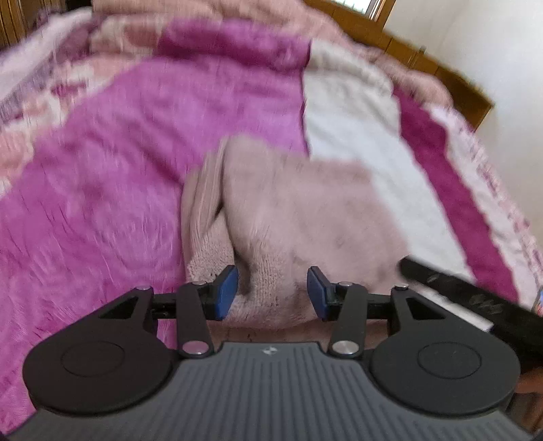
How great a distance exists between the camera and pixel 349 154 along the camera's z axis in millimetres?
426

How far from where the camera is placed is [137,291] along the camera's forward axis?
0.285 ft

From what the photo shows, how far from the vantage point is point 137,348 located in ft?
0.176

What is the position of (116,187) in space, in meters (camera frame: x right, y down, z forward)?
(-0.169, -0.028, 0.238)

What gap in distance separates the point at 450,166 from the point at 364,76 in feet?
1.146

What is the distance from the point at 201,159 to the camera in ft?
1.005

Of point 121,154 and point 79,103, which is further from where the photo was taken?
point 79,103

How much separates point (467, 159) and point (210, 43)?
2.692ft

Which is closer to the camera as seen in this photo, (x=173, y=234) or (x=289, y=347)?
(x=289, y=347)

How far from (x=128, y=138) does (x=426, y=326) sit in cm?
36.7

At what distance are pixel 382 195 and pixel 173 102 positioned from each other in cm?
37.0

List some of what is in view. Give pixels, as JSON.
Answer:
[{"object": "small pink knitted garment", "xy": [299, 210]}]

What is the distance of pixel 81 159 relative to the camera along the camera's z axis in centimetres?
24.8

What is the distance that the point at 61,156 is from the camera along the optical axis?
241 mm

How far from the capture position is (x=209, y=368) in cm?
5.2

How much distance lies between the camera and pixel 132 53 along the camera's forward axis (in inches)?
19.08

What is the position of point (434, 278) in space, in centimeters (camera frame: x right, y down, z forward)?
(12.4, 5.0, 16.0)

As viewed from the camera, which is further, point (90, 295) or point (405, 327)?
point (90, 295)
